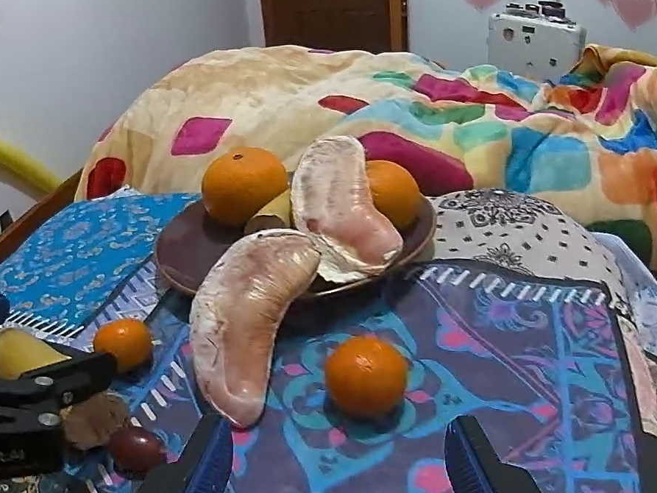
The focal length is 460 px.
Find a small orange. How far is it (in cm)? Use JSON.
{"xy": [368, 377], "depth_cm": 18.8}
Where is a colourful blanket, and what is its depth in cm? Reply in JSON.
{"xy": [496, 137], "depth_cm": 54.0}
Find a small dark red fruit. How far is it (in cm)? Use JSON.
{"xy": [137, 448], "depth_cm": 17.6}
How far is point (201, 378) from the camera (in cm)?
20.0
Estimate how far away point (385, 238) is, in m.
0.241
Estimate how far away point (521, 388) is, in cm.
20.4
